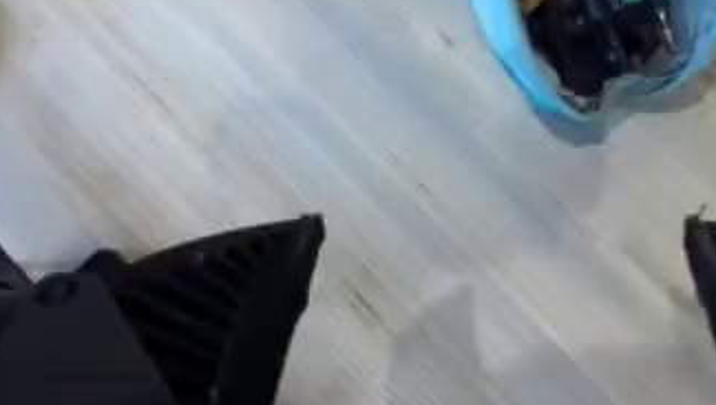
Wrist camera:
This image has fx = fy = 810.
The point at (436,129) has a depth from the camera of 41 cm.
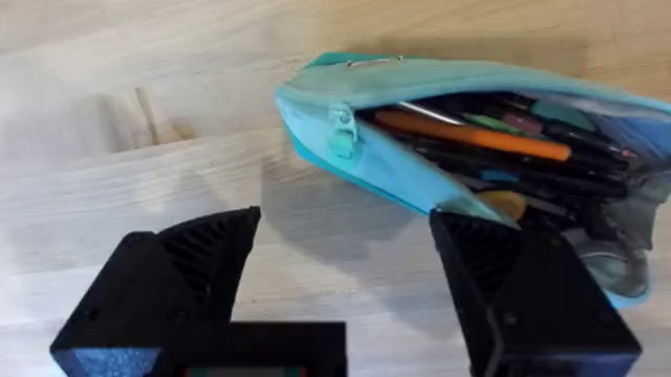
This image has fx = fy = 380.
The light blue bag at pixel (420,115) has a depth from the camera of 23 cm.
